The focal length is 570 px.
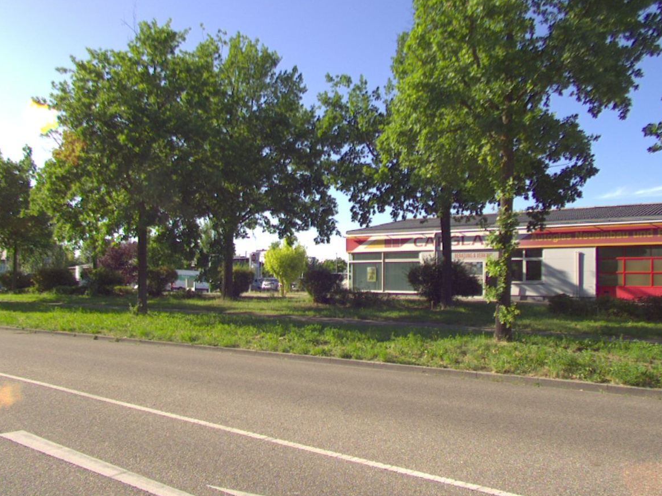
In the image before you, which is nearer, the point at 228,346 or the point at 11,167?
the point at 228,346

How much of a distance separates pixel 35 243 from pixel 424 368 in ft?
131

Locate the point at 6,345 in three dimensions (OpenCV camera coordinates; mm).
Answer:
(-8309, 2429, 13929)

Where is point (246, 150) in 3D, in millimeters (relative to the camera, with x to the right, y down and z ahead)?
(-2897, -3220, 19387)

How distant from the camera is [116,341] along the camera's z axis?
15313 millimetres

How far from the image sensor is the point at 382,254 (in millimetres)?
36118

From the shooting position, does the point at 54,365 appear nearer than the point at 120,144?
Yes

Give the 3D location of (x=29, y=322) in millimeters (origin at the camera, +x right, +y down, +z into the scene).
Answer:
(-11074, 2635, 20077)

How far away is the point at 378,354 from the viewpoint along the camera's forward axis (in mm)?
11398

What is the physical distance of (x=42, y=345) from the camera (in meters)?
14.1

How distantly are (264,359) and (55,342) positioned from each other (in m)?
6.93

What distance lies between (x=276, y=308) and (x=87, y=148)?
458 inches

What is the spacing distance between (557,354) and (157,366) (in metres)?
7.42

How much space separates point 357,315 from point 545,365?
38.2ft

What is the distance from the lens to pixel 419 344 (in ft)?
38.1

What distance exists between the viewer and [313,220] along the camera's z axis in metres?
26.3

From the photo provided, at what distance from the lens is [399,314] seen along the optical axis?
21.5 metres

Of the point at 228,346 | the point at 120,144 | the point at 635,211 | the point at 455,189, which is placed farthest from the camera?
the point at 635,211

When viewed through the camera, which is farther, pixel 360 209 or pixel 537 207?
pixel 360 209

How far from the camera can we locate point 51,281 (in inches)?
1602

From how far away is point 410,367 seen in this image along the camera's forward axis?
1079 cm

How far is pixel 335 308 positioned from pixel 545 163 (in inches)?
403

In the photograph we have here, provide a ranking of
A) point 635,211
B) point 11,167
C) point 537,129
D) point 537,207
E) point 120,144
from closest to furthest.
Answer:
point 537,129 < point 120,144 < point 537,207 < point 11,167 < point 635,211
